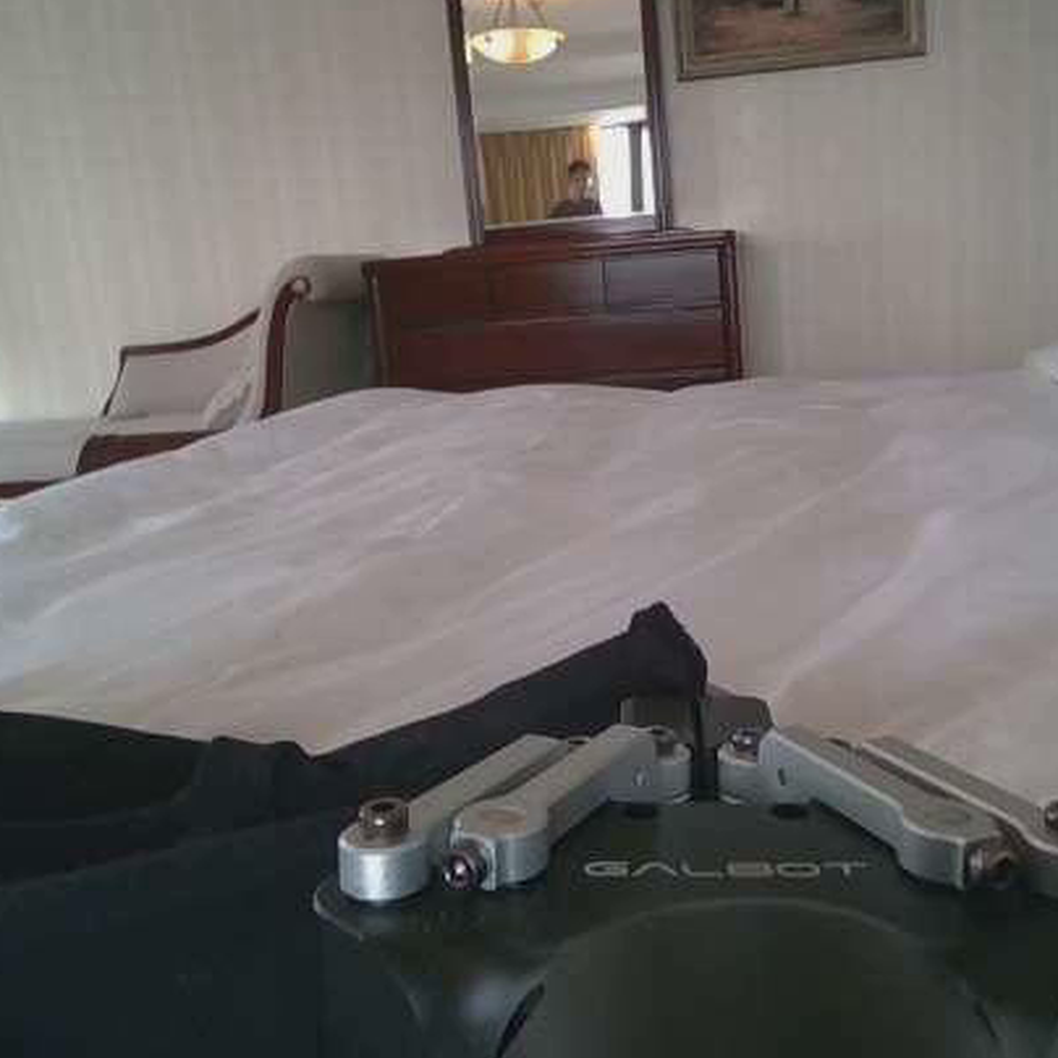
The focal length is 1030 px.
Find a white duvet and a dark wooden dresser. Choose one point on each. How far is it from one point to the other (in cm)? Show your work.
White duvet: pixel (985, 569), depth ~ 61.6 cm
Dark wooden dresser: pixel (637, 307), depth ~ 312.9 cm
Offset across the image ~ 61.6 cm
Depth offset = 312.9 - 61.6 = 251.3 cm
Total distance = sqrt(offset across the image**2 + depth offset**2) = sqrt(61.6**2 + 251.3**2) = 258.7 cm
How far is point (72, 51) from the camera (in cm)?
368.6
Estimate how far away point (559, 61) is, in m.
3.437
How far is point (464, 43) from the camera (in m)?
3.450
